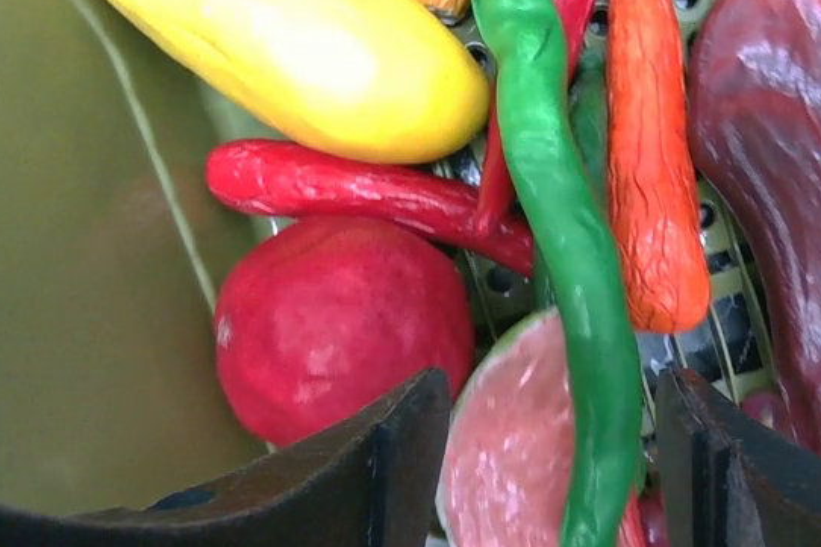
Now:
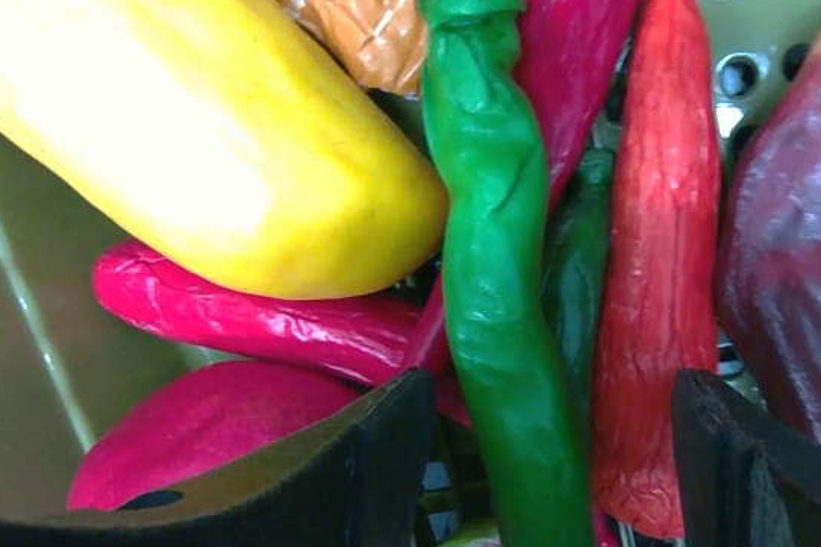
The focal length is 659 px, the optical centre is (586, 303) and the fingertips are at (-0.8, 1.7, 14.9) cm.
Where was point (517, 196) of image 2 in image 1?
[547, 48]
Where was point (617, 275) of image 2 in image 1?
[617, 124]
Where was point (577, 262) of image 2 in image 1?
[589, 117]
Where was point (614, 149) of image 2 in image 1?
[603, 42]
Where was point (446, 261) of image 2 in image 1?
[499, 105]
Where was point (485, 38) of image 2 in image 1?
out of view
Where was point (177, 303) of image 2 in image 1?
[279, 177]
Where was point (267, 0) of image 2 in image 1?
out of view
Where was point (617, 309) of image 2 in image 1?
[620, 149]
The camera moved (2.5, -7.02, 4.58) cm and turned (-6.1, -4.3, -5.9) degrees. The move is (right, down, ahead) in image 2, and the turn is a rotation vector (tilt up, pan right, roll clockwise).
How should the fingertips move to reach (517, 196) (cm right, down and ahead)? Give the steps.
Match in image 1: (547, 48)
Lens distortion: small
Corrected for the turn = (547, 48) rotated by (6.1, 4.3, 5.9) degrees = (627, -37)
Parallax in y = -37 - 196 = -233 px
Pixels from centre = -37 - 303 = -340 px
Depth = (focal length * move down - pixels from centre * move ahead) / parallax = (659 * (-7.02) - (-340) * 4.58) / (-233) = (-4626.18 - (-1557.2)) / (-233) = -3068.98 / (-233) = 13.2 cm
Right of the camera = (x - centre x) * depth / focal length = (517 - 586) * 13.2 / 659 = -1.4 cm
Down from the camera = (y - centre y) * depth / focal length = (196 - 303) * 13.2 / 659 = -2.1 cm
From the fingertips = (right, down, depth) - fingertips = (-1.4, -2.1, 13.2) - (-0.8, 1.7, 14.9) = (-0.6, -3.8, -1.7) cm
If I closed now, would that point be between the fingertips? no
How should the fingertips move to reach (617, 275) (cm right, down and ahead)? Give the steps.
Match in image 1: (617, 124)
Lens distortion: small
Corrected for the turn = (617, 124) rotated by (6.1, 4.3, 5.9) degrees = (692, 52)
Parallax in y = 52 - 275 = -223 px
Pixels from centre = 52 - 303 = -251 px
Depth = (focal length * move down - pixels from centre * move ahead) / parallax = (659 * (-7.02) - (-251) * 4.58) / (-223) = (-4626.18 - (-1149.58)) / (-223) = -3476.6 / (-223) = 15.6 cm
Right of the camera = (x - centre x) * depth / focal length = (617 - 586) * 15.6 / 659 = 0.7 cm
Down from the camera = (y - centre y) * depth / focal length = (275 - 303) * 15.6 / 659 = -0.7 cm
From the fingertips = (right, down, depth) - fingertips = (0.7, -0.7, 15.6) - (-0.8, 1.7, 14.9) = (1.5, -2.4, 0.7) cm
If I closed now, would that point be between the fingertips? no
